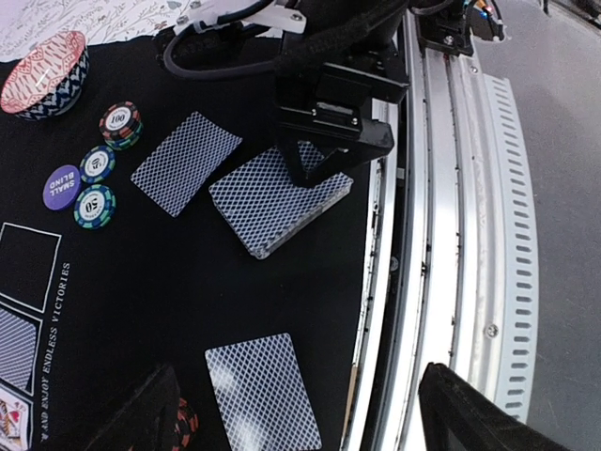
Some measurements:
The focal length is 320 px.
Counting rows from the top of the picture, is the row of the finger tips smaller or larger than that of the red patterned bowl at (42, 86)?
larger
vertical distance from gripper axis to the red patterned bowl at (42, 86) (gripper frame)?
up 11 centimetres
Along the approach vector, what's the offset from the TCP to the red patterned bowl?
roughly 25 centimetres
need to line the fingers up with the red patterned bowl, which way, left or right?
left
